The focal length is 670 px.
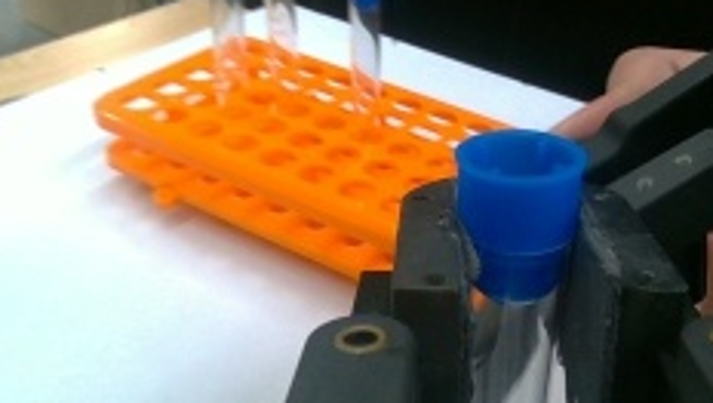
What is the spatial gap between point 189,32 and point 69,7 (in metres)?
1.574

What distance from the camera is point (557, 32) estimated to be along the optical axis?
3.610 feet

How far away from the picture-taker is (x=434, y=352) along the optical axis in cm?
8.0

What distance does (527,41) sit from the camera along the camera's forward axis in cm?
114.4

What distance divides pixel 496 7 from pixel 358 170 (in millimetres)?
930

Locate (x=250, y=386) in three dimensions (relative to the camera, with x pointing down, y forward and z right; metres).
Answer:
(0.076, 0.278, -0.042)

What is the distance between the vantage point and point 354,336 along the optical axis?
2.93 inches

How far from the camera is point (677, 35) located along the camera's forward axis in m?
0.977

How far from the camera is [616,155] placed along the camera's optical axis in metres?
0.144

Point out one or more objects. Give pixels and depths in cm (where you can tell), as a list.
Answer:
- clear test tube (511, 383)
- blue cap (520, 204): 9.1 cm

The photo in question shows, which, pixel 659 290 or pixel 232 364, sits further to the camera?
pixel 232 364

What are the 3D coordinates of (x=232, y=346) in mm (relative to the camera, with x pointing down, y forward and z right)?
(63, 295, -53)

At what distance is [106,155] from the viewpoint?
41.0 cm

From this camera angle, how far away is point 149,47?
57.9 cm

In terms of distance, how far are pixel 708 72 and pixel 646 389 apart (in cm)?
9.9

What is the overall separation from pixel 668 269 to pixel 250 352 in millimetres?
236

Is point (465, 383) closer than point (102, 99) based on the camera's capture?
Yes

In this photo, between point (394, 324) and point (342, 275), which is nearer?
point (394, 324)
